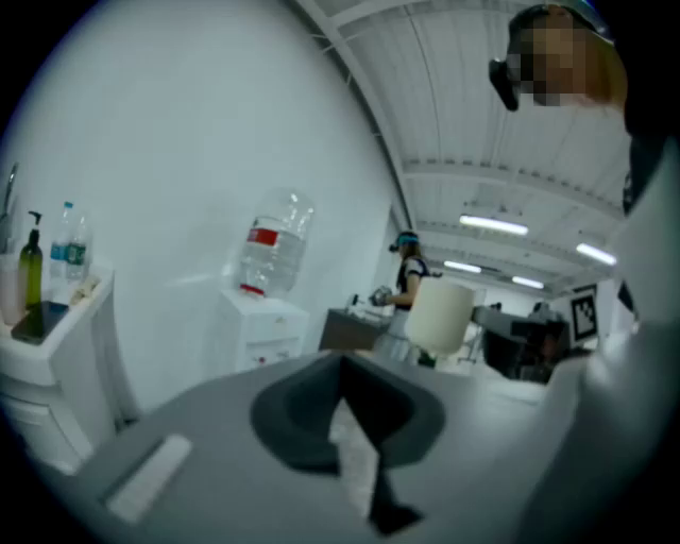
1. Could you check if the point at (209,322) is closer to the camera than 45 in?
yes
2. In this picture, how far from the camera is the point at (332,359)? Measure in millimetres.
98 mm
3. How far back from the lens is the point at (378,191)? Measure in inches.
70.2 in
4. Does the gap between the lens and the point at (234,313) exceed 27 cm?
yes
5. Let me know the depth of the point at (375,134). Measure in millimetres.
1440 mm
